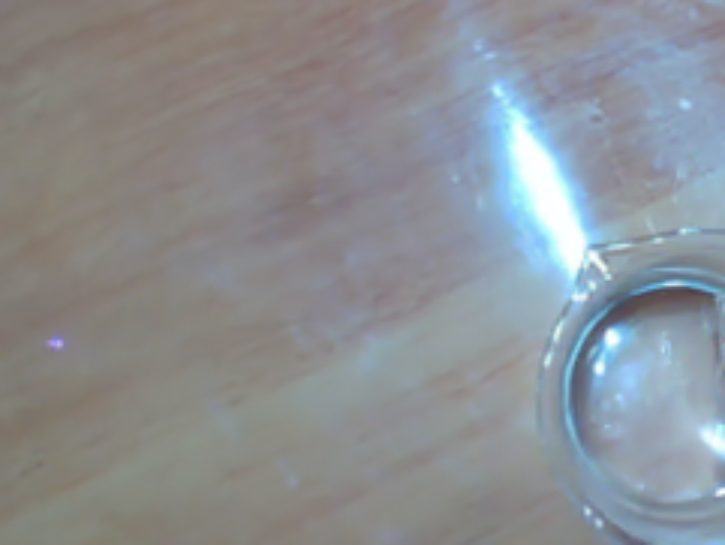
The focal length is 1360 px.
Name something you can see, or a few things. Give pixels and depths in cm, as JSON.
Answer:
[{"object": "tumbler", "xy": [714, 392], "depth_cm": 35.6}]

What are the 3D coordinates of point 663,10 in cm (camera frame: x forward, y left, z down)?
(37.1, -8.3, -7.3)

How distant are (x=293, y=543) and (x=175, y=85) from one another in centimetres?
13.2

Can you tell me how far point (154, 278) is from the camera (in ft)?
1.29

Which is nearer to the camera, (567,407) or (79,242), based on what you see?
(567,407)

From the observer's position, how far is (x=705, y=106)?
1.205 feet

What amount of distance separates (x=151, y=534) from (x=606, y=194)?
0.16 meters

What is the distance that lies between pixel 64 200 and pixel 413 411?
11.5 centimetres

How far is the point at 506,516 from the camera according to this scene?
14.60 inches

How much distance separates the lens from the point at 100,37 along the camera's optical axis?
1.310 feet

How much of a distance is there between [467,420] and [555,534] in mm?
39

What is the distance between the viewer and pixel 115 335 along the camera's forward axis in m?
0.39

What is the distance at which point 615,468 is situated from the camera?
36.0cm

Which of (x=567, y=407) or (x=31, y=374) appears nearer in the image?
(x=567, y=407)

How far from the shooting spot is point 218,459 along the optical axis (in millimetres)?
386

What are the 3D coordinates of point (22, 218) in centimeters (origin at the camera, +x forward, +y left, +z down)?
(40.1, 9.4, -1.5)

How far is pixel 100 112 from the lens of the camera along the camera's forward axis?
1.306 feet
